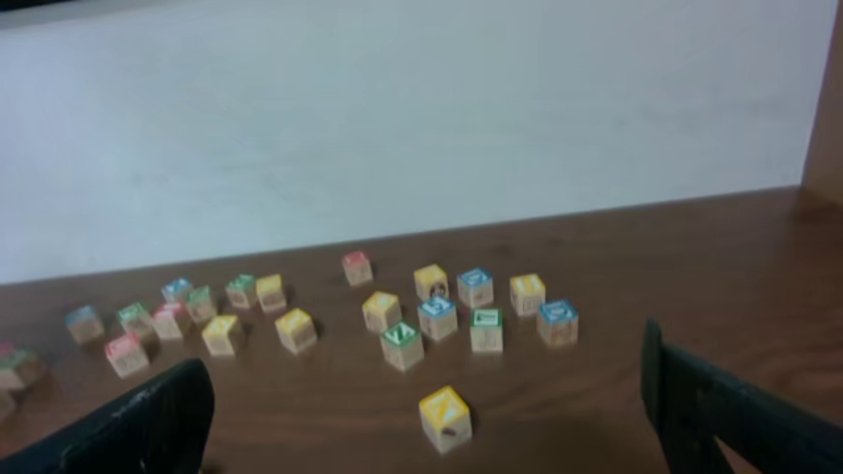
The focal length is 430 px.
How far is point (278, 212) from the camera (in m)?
0.654
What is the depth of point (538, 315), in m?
0.433
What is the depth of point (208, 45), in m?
0.548
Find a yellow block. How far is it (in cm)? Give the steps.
Pixel: (443, 407)
Edges: (427, 418), (459, 398)
Size in the image = sqrt((459 - 427)^2 + (418 - 398)^2) = 38 px
Real size ≈ 3.0 cm
Depth = focal length * real size / size in the image = 430 * 3.0 / 38 = 33.9 cm
